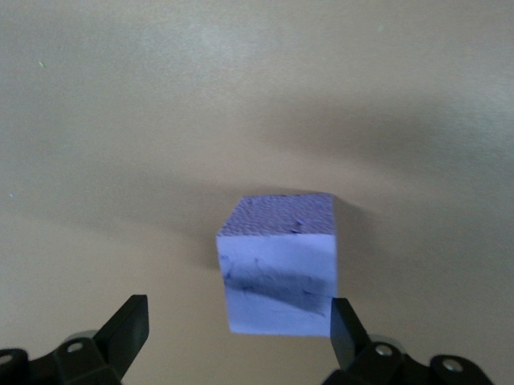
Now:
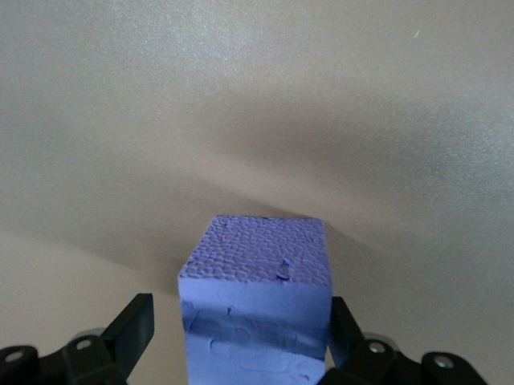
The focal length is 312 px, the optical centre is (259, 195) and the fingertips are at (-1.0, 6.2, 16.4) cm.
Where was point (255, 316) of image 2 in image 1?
[277, 264]
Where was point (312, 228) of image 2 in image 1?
[322, 200]
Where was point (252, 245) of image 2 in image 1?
[272, 213]
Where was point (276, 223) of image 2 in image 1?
[292, 198]
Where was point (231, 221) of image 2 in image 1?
[255, 199]
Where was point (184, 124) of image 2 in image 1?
[204, 125]
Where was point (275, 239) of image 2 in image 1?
[291, 208]
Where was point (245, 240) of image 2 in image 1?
[267, 210]
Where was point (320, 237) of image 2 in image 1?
[328, 204]
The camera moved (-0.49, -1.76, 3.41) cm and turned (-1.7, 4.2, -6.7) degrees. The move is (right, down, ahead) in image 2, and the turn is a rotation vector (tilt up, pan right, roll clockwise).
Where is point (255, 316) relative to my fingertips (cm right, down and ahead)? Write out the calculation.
Same point in image 1: (277, 264)
Lens distortion: small
With the camera's turn undone = (277, 264) rotated by (1.7, -4.2, 6.7) degrees = (247, 255)
Shift in y = 255 - 316 = -61 px
Pixels from centre = 255 - 195 = 60 px
Depth = (focal length × move down - pixels from centre × move ahead) / shift = (312 × (-1.76) - 60 × 3.41) / (-61) = (-549.12 - 204.6) / (-61) = -753.72 / (-61) = 12.4 cm
Right of the camera = (x - centre x) × depth / focal length = (255 - 259) × 12.4 / 312 = -0.2 cm
Down from the camera = (y - centre y) × depth / focal length = (316 - 195) × 12.4 / 312 = 4.8 cm
Offset = (right, down, depth) - fingertips = (-0.2, 4.8, 12.4) - (-1.0, 6.2, 16.4) = (0.8, -1.4, -4.0) cm
Would the fingertips close on that exact spot? maybe
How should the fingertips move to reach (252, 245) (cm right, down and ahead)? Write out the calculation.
Same point in image 1: (272, 213)
Lens distortion: small
With the camera's turn undone = (272, 213) rotated by (1.7, -4.2, 6.7) degrees = (248, 204)
Shift in y = 204 - 245 = -41 px
Pixels from centre = 204 - 195 = 9 px
Depth = (focal length × move down - pixels from centre × move ahead) / shift = (312 × (-1.76) - 9 × 3.41) / (-41) = (-549.12 - 30.69) / (-41) = -579.81 / (-41) = 14.1 cm
Right of the camera = (x - centre x) × depth / focal length = (252 - 259) × 14.1 / 312 = -0.3 cm
Down from the camera = (y - centre y) × depth / focal length = (245 - 195) × 14.1 / 312 = 2.3 cm
Offset = (right, down, depth) - fingertips = (-0.3, 2.3, 14.1) - (-1.0, 6.2, 16.4) = (0.7, -3.9, -2.3) cm
Would the fingertips close on that exact spot? no
